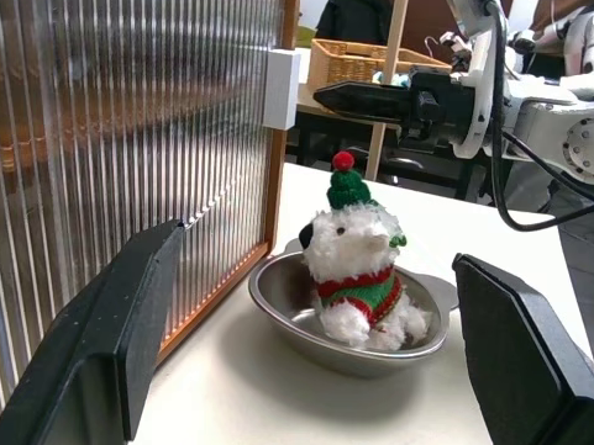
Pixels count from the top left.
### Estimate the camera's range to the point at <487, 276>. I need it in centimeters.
9.7 centimeters.

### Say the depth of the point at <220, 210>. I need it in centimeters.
36.5 centimeters.

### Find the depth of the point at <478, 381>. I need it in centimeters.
9.8 centimeters.

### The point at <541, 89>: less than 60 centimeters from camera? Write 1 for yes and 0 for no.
1

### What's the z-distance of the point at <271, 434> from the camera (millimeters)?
303 millimeters.

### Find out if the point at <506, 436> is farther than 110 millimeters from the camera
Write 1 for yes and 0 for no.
0

